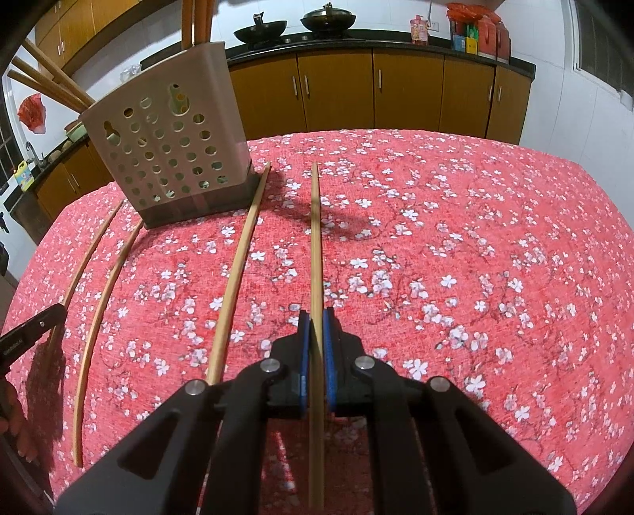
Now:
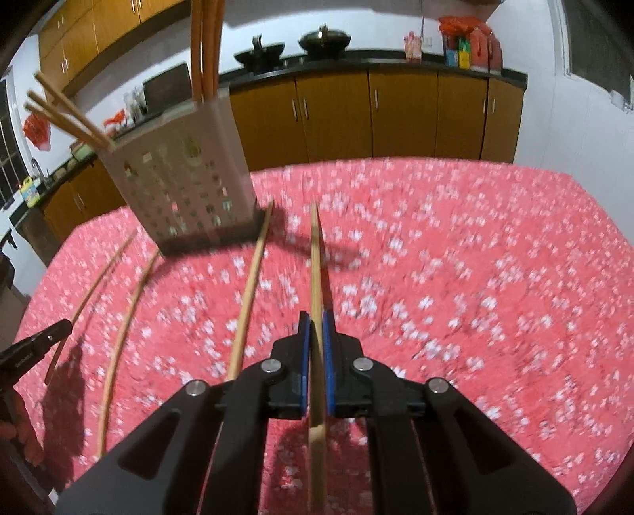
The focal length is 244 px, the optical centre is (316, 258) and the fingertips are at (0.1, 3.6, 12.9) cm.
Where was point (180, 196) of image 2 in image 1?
[164, 157]
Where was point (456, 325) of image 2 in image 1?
[483, 309]
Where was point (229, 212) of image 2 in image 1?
[219, 173]
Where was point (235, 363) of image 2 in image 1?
[218, 350]
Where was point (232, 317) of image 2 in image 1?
[217, 295]
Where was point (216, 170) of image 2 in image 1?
[206, 126]
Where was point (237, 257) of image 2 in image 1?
[226, 226]
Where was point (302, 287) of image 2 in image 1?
[300, 258]
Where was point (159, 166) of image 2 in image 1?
[143, 123]
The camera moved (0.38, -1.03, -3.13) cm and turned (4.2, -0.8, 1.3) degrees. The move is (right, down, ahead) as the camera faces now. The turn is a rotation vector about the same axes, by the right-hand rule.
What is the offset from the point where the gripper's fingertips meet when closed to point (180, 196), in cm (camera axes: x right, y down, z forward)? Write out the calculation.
Same point in image 1: (164, 157)
Lens distortion: too large to triangulate
Estimated depth ≈ 19.4 cm
Right of the camera ≈ -12.5 cm
Down from the camera ≈ -5.7 cm
Offset = (right, down, depth) − fingertips = (-12.5, -5.7, 19.4) − (0.1, 3.6, 12.9) = (-12.6, -9.3, 6.5) cm
Between the fingers? no
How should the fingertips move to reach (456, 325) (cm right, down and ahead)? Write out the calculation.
Same point in image 1: (483, 309)
Lens distortion: too large to triangulate
Estimated depth ≈ 14.7 cm
Right of the camera ≈ 9.9 cm
Down from the camera ≈ 4.7 cm
Offset = (right, down, depth) − fingertips = (9.9, 4.7, 14.7) − (0.1, 3.6, 12.9) = (9.8, 1.1, 1.8) cm
Between the fingers? no
